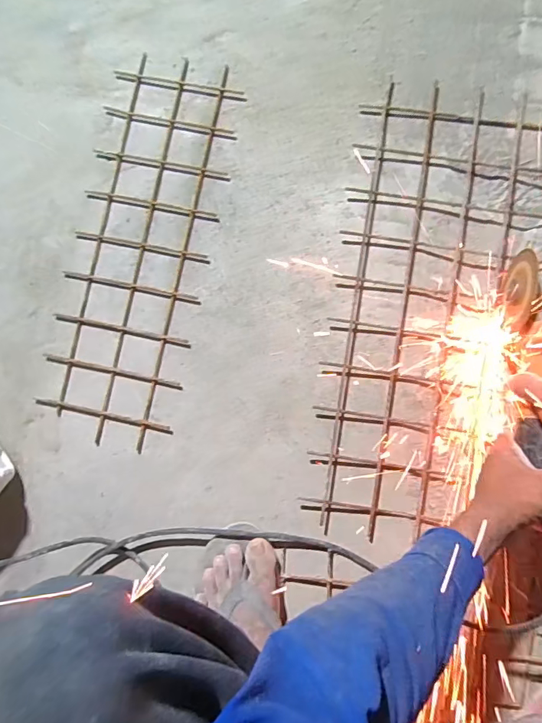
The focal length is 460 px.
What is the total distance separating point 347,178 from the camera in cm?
58.0

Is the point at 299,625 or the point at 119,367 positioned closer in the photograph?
the point at 299,625

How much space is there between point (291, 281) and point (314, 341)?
3.23 inches

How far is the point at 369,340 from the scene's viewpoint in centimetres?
56.6

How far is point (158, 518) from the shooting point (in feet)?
1.848

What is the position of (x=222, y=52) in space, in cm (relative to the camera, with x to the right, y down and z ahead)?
(-6.3, -40.3, 60.2)

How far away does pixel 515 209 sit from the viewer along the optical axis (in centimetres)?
57.9

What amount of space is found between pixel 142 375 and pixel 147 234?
183 mm

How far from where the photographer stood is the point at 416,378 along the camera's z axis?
559 mm

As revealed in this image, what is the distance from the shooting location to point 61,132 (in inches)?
24.05

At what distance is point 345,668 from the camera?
28.8 centimetres

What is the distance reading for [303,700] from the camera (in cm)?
26.4

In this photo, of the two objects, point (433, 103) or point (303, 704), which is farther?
point (433, 103)

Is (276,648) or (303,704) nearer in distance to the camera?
(303,704)

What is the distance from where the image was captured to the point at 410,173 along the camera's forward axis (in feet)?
1.891

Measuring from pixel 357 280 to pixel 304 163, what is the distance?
0.166m

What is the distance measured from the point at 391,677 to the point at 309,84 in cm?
63.3

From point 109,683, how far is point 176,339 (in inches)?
16.85

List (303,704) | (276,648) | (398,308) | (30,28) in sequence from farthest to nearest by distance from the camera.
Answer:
(30,28) → (398,308) → (276,648) → (303,704)

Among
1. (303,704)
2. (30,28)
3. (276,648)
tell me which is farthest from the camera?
(30,28)

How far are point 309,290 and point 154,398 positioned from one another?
0.779 feet

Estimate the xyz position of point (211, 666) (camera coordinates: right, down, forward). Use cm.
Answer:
(-3.1, 15.5, 23.5)

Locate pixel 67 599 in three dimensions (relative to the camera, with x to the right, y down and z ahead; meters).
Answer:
(-0.099, 0.115, 0.223)
